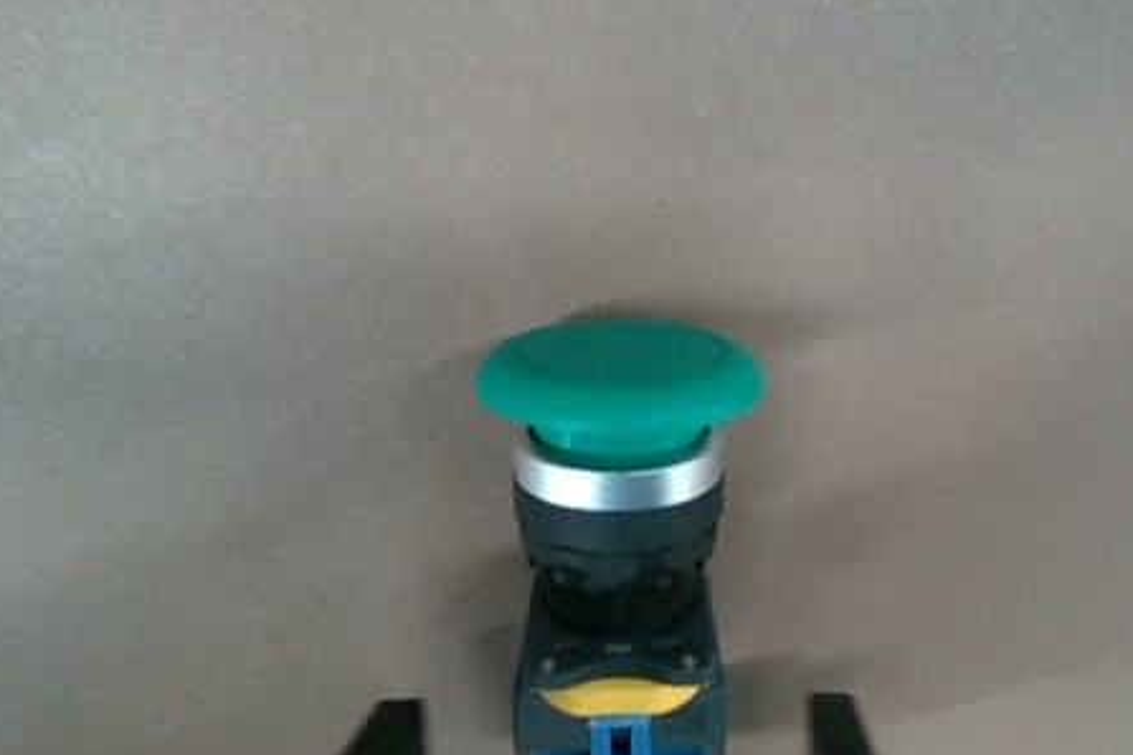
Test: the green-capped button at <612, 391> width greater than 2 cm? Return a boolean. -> true
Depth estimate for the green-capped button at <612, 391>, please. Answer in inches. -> around 4.9 in
